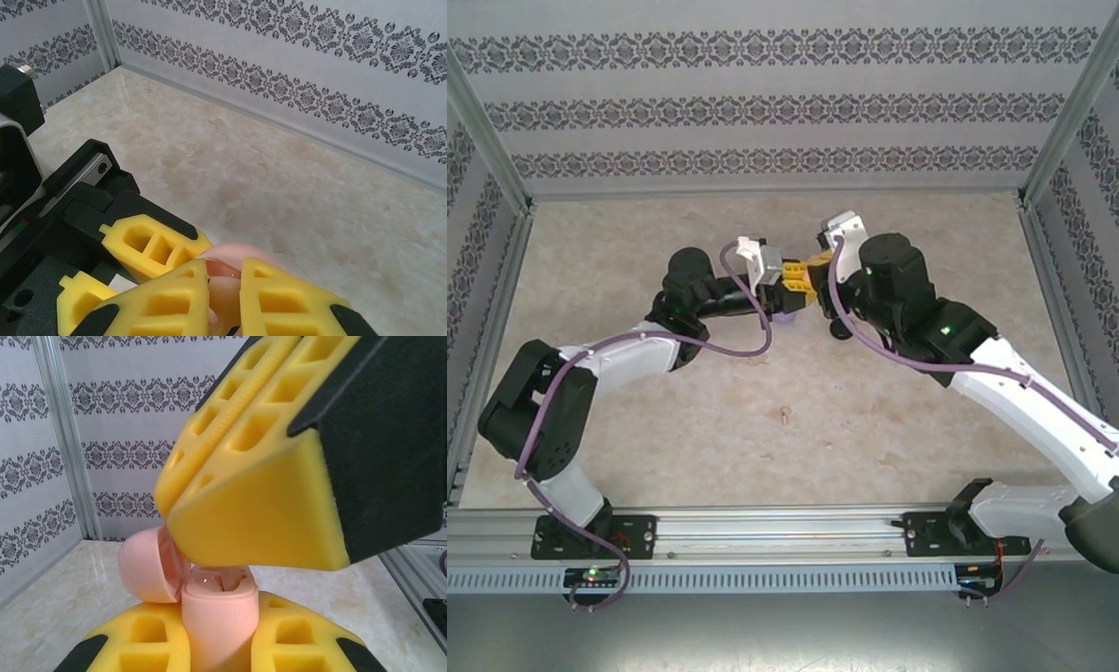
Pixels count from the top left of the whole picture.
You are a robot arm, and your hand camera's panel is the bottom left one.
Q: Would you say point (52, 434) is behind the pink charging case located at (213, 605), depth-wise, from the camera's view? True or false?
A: true
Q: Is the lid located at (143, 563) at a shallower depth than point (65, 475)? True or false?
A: true
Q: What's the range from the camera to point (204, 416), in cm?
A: 8.3 centimeters
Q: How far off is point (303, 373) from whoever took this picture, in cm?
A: 5.7 centimeters
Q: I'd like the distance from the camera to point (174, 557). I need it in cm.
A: 7.7 centimeters
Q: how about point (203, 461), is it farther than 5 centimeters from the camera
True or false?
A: true
